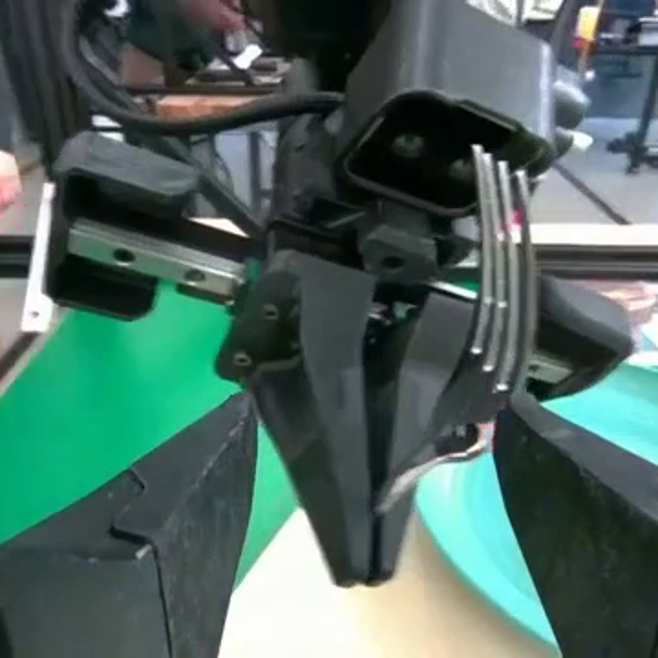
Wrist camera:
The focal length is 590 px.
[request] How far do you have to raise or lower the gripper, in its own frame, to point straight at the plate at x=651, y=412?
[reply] down: 0.146 meters
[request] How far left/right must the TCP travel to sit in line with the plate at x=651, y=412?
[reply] right: 0.210 meters
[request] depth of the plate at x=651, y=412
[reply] 0.411 meters
